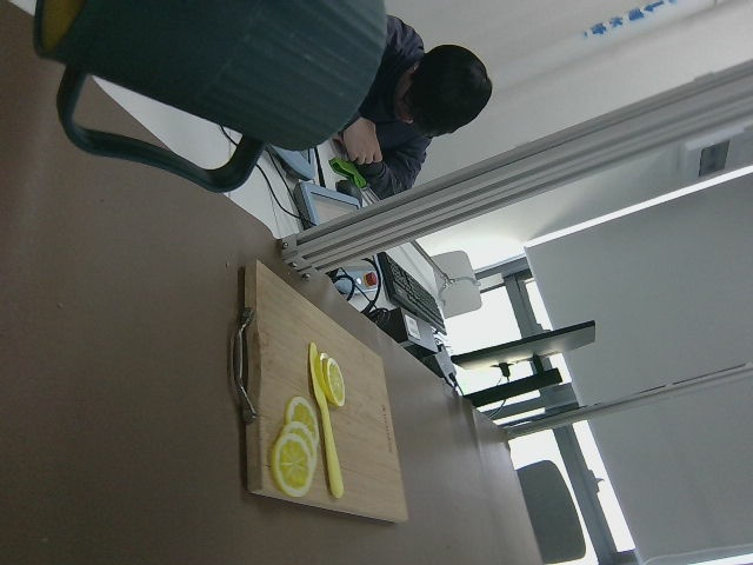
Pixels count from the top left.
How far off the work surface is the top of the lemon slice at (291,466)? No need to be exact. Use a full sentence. Measured up from the work surface, the highest point of the lemon slice at (291,466) is at 3cm.
